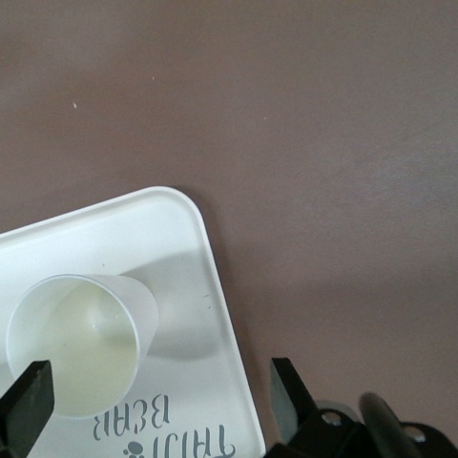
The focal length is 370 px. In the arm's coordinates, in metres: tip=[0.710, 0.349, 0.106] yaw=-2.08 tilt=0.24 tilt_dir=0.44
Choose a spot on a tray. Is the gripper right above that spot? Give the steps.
Tray: pixel (188, 407)
Going straight down, the gripper lands at: (197, 316)
Offset right in the image ≈ -0.008 m
Offset up in the image ≈ -0.066 m
Image right, in the arm's axes = (cos(yaw), sin(yaw)) = (cos(-2.08), sin(-2.08)) = (-0.487, -0.873)
Image up, in the arm's axes = (-sin(yaw), cos(yaw)) = (0.873, -0.487)
Move = offset right * image right + offset up * image up = -0.008 * (-0.487, -0.873) + (-0.066) * (0.873, -0.487) = (-0.054, 0.039) m
Target = tip + move = (0.710, 0.349) + (-0.054, 0.039) = (0.656, 0.388) m
Distance to move = sqrt((-0.054)^2 + 0.039^2) = 0.067 m
Lined up (within 0.02 m)? 0.067 >= 0.02, so no
